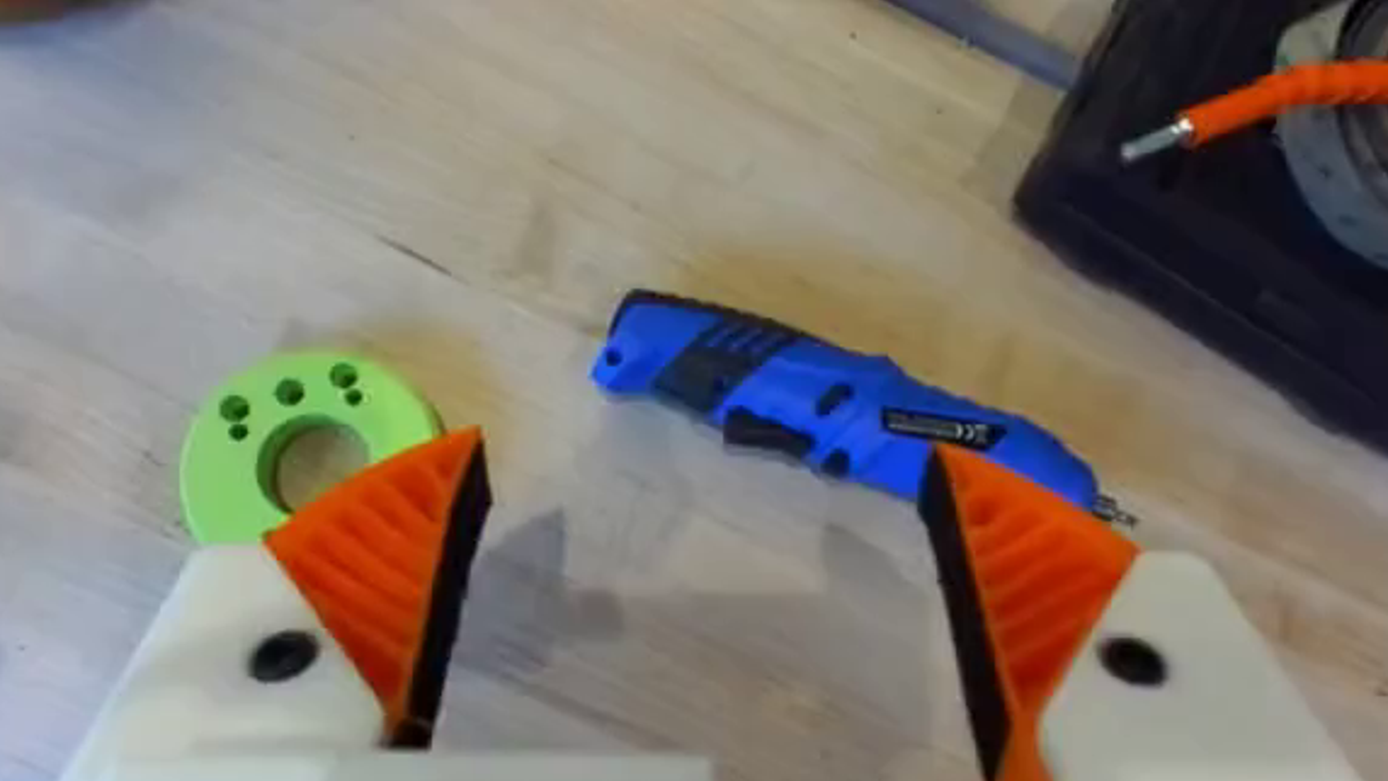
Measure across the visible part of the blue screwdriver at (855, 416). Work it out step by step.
True size ~ 19.2 cm
Endpoints: (607, 335), (1101, 496)
Size in the image = sqrt((1101 - 607)**2 + (496 - 335)**2) = 520 px
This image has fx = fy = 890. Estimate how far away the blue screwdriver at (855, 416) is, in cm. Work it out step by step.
Depth = focal length * true size / size in the image = 890 * 19.2 / 520 = 32.9 cm
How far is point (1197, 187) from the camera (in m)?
0.36
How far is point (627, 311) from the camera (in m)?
0.34
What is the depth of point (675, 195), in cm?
39.0
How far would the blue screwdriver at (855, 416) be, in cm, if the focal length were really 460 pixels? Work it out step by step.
Depth = focal length * true size / size in the image = 460 * 19.2 / 520 = 17.0 cm
